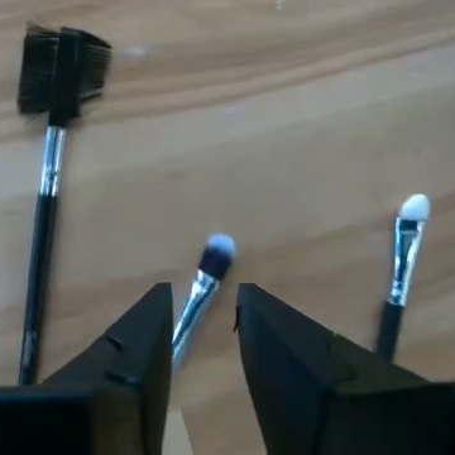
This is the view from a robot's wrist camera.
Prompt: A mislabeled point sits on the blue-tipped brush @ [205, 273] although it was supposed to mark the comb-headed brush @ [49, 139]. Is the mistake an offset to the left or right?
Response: Right

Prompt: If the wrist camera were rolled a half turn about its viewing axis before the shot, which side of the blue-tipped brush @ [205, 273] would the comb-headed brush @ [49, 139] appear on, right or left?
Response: Right

